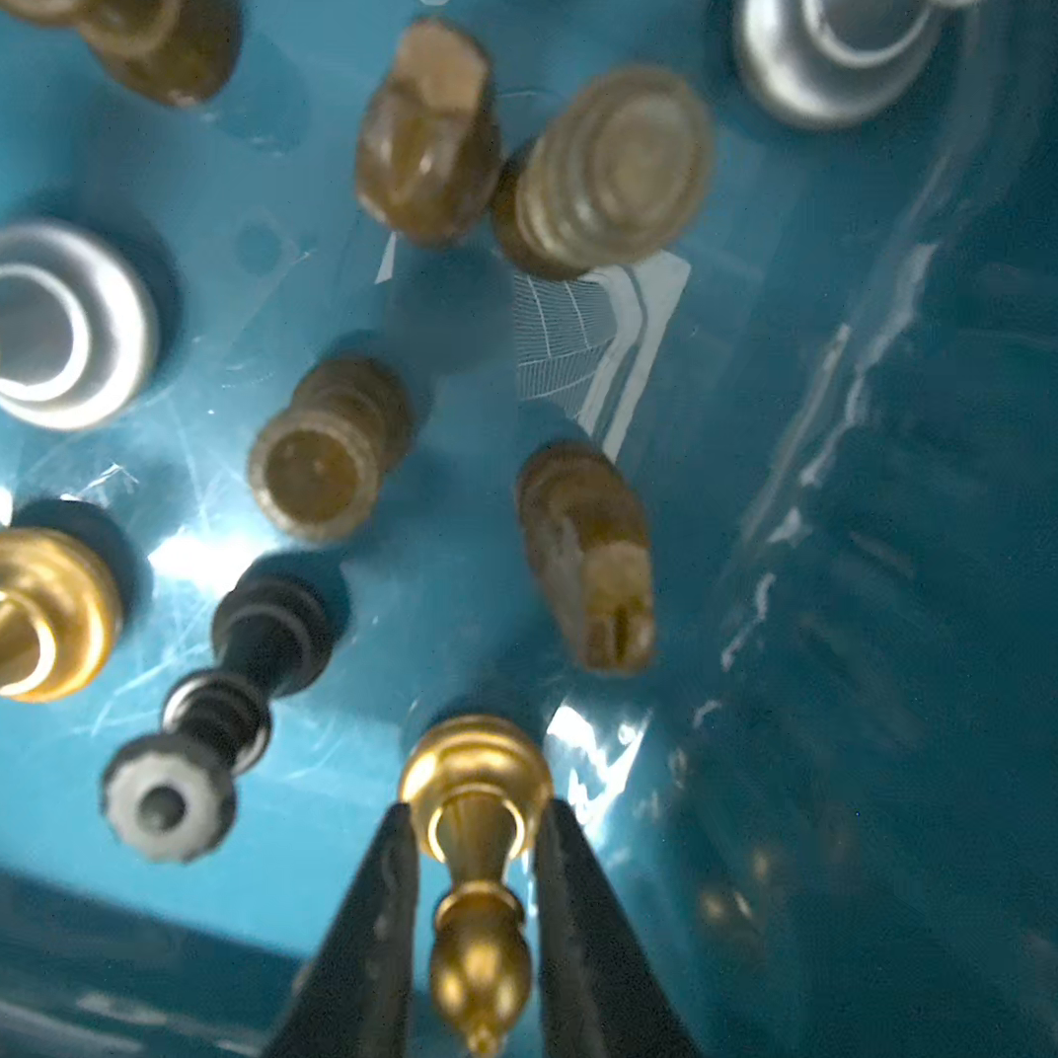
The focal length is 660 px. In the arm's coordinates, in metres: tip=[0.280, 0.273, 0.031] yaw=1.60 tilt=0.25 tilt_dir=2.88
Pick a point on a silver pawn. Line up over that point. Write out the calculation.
Silver pawn: pixel (37, 335)
Where the gripper would land: (489, 841)
Gap right in the picture: about -0.054 m
Gap up in the picture: about 0.067 m
Picture right, in the arm's axes = (cos(yaw), sin(yaw)) = (cos(1.60), sin(1.60)) = (-0.029, 1.000)
Picture up, in the arm's axes = (-sin(yaw), cos(yaw)) = (-1.000, -0.029)
Move = gap right * picture right + gap up * picture up = -0.054 * (-0.029, 1.000) + 0.067 * (-1.000, -0.029) = (-0.065, -0.056) m
New position = tip + move = (0.280, 0.273) + (-0.065, -0.056) = (0.215, 0.217) m
Distance to move = sqrt((-0.065)^2 + (-0.056)^2) = 0.086 m
Lined up to begin with (within 0.02 m)? 0.086 >= 0.02, so no
